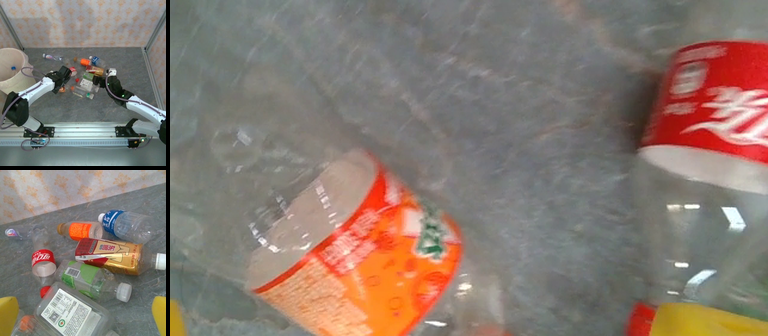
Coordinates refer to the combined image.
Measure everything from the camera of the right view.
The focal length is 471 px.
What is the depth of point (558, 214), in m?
0.212
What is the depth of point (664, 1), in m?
0.225
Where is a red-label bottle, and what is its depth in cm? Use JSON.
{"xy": [721, 120], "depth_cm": 17.4}
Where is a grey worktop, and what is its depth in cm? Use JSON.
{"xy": [392, 8], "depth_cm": 18.9}
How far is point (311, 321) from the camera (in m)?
0.140
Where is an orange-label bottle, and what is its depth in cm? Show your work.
Location: (375, 277)
Opposite edges: (311, 332), (433, 206)
Apparent span = sqrt((433 - 311)^2 + (332 - 206)^2) = 175 px
Physical span ≈ 5.4 cm
Distance = focal length * physical span / apparent span = 471 * 5.4 / 175 = 14.5 cm
